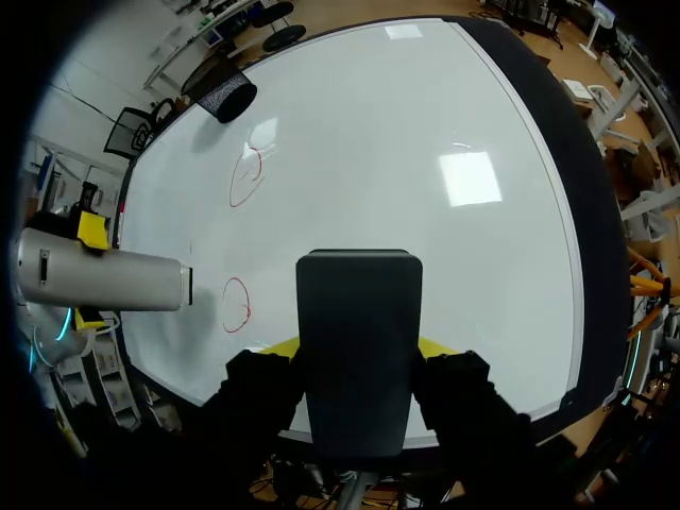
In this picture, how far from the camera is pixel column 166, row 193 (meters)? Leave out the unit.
0.292
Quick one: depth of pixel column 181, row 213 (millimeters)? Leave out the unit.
267
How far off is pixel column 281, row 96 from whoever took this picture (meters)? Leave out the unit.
0.241
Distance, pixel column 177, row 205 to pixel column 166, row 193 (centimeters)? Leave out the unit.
7.1
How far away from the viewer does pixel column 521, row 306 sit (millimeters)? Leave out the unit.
149
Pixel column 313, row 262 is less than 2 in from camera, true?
Nope
